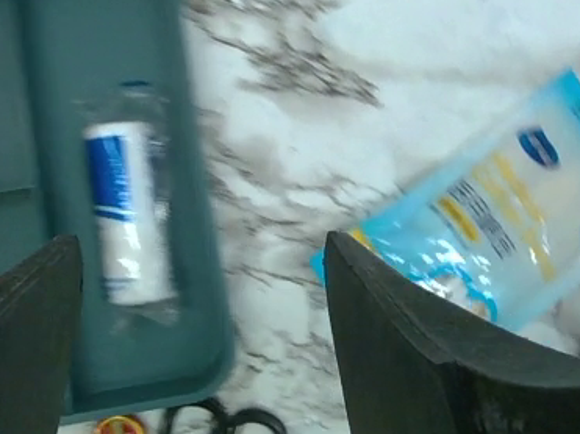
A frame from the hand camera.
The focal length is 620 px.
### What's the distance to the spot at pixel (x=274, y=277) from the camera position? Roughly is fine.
31 cm

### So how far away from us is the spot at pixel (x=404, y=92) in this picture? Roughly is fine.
32 cm

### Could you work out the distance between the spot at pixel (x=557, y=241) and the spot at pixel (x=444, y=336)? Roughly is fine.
27 cm

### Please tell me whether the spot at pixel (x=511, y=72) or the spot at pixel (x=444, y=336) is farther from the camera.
the spot at pixel (x=511, y=72)

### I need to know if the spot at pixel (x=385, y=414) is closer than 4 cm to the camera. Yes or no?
no

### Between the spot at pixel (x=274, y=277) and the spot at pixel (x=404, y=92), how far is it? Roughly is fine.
12 cm

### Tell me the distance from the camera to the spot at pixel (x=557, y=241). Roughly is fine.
33 cm

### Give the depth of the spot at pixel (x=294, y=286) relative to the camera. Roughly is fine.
31 cm

